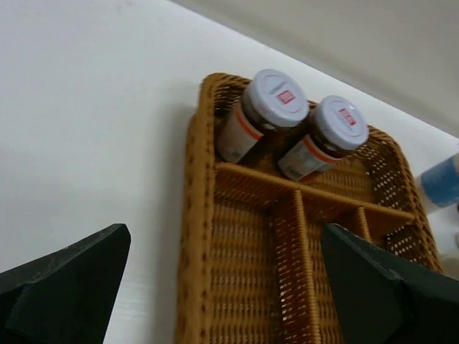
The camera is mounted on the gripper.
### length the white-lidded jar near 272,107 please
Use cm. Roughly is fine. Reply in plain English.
Probably 11 cm.

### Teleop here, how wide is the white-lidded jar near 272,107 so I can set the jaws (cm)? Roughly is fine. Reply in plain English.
Around 5 cm across.

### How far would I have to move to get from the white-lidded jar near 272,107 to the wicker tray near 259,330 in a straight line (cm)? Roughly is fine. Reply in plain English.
About 20 cm.

